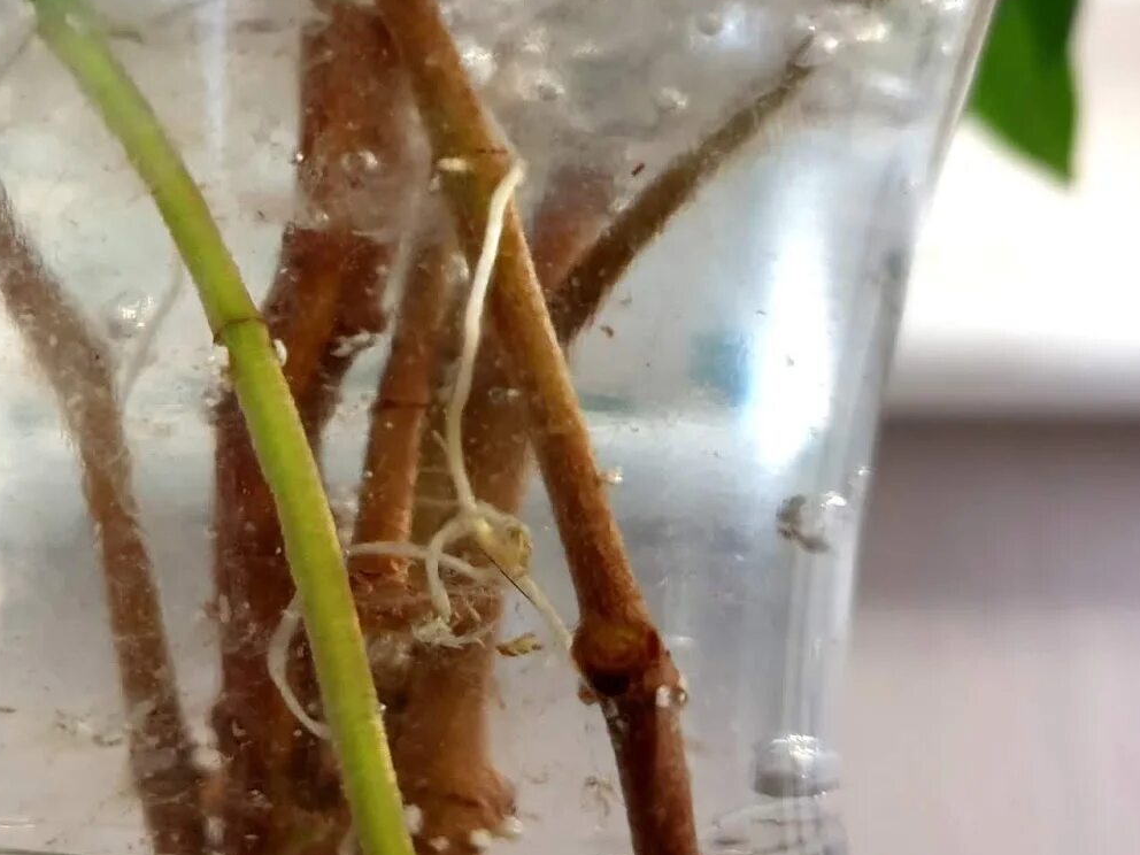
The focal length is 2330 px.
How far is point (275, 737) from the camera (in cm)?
12.0
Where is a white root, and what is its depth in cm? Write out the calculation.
Position in the image: (470, 508)
Edges: (448, 622), (510, 166)
Apparent size = sqrt((510 - 448)^2 + (622 - 166)^2) = 460 px
Physical size ≈ 2.4 cm
Depth = focal length * physical size / apparent size = 2330 * 2.4 / 460 = 12.2 cm
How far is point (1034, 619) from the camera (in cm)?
23.2
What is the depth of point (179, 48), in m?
0.123
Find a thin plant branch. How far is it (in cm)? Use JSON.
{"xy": [317, 364], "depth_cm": 12.1}
